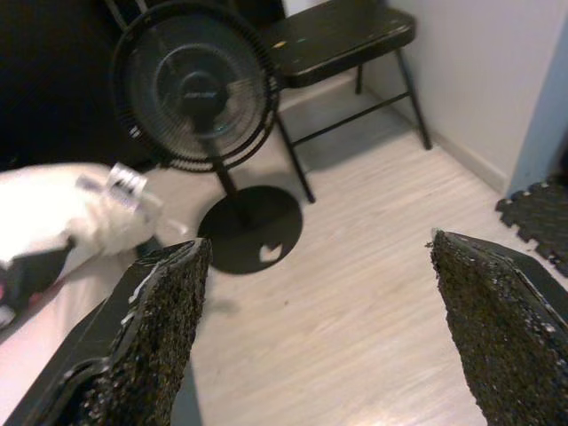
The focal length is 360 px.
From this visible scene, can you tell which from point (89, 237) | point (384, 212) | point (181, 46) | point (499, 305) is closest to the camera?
point (499, 305)

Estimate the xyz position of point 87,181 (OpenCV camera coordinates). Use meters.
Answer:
(-0.327, -0.051, 0.590)

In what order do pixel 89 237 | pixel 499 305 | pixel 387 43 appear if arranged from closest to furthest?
pixel 499 305 < pixel 89 237 < pixel 387 43

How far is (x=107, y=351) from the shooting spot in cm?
5.9

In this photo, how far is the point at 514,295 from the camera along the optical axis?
0.068 meters

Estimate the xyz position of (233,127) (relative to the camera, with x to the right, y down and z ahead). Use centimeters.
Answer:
(-11.7, -18.9, 79.9)

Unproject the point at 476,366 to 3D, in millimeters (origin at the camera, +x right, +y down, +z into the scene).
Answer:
(44, 36, 83)

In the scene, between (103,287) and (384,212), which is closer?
(103,287)

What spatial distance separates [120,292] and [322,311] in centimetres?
84.4

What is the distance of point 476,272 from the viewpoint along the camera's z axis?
3.18 inches

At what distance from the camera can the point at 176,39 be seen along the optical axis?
678 mm

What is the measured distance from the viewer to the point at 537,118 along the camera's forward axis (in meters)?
0.758

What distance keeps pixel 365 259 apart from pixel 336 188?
0.276 meters

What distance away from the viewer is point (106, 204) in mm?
570

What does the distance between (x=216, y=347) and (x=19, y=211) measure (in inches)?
21.19

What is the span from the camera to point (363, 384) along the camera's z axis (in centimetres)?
75.9

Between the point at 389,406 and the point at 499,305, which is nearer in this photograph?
the point at 499,305

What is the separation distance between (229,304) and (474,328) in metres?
0.905

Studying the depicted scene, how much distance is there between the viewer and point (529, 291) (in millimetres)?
67

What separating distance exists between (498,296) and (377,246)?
90.6 centimetres

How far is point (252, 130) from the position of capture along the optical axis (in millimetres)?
810

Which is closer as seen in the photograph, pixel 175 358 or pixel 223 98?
pixel 175 358

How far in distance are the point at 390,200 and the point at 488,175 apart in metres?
0.263
